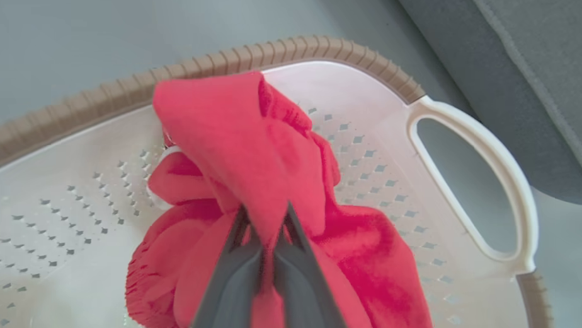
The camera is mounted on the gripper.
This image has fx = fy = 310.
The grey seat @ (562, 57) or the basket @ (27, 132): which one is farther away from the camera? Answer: grey seat
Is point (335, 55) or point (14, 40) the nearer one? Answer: point (335, 55)
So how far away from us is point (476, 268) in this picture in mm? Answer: 177
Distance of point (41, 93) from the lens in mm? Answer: 228
